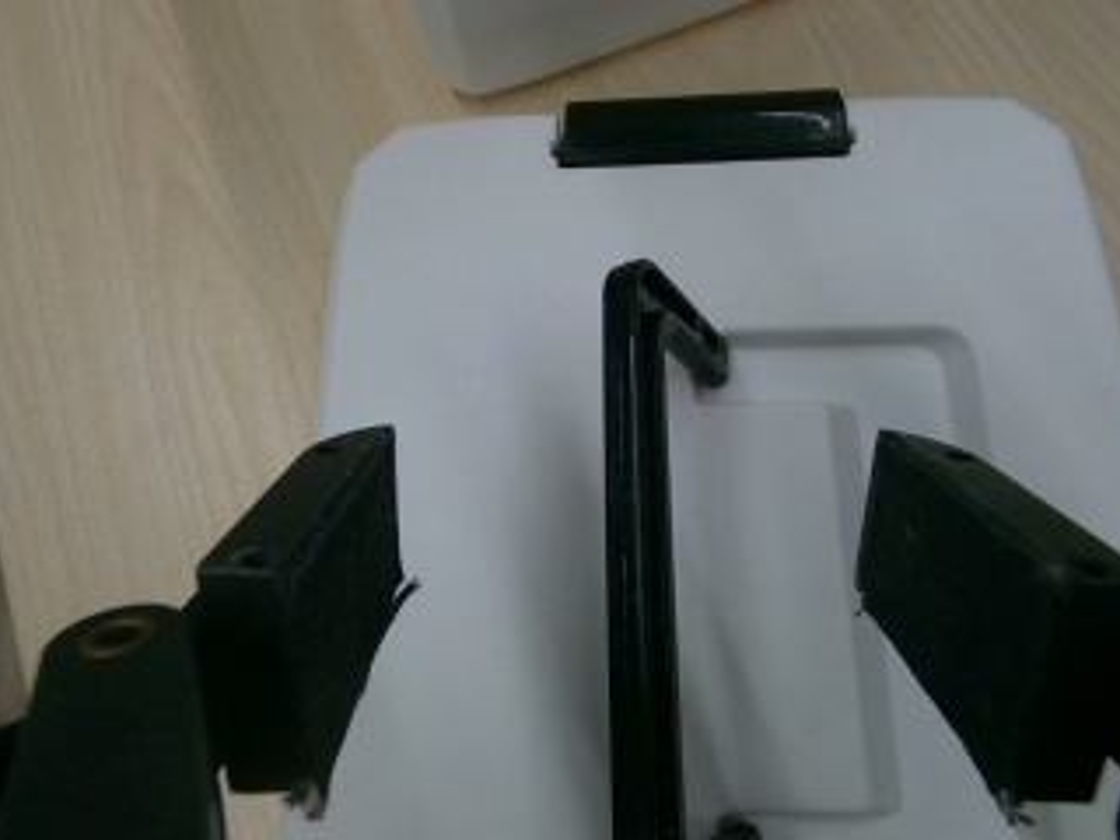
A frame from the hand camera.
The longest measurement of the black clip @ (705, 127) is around 6.8 cm.
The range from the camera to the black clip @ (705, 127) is 18.1 cm.
